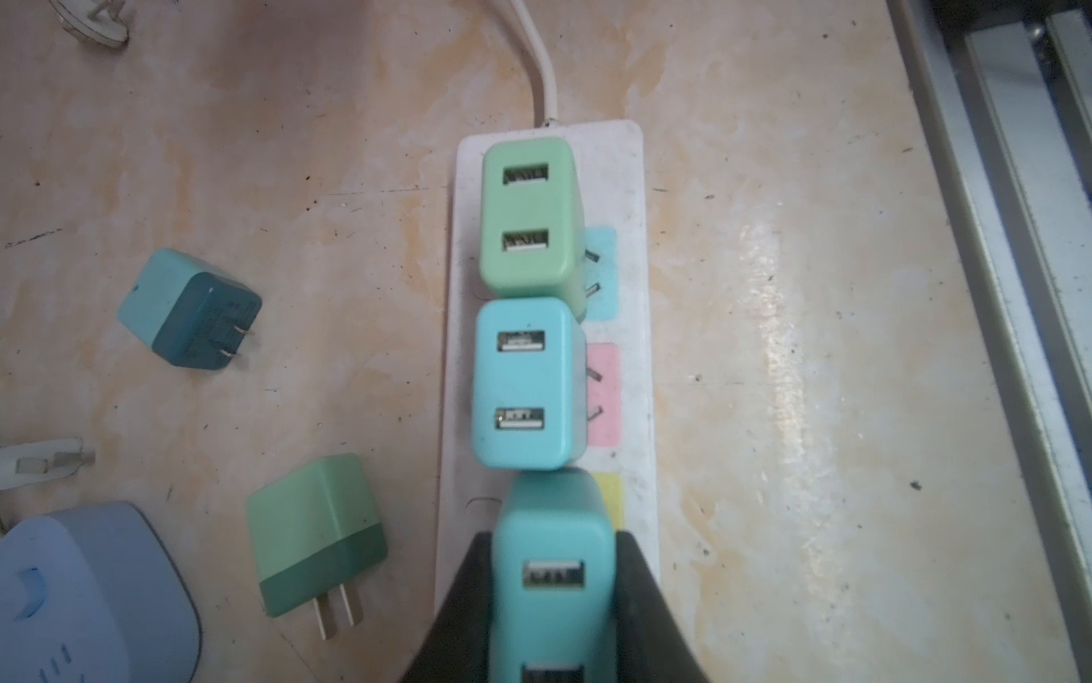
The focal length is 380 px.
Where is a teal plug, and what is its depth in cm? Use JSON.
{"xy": [549, 520], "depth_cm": 7.7}
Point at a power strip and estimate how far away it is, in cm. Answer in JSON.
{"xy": [635, 177], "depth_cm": 14.8}
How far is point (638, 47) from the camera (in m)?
0.189
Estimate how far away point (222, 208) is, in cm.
21.3
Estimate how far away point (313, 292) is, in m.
0.195
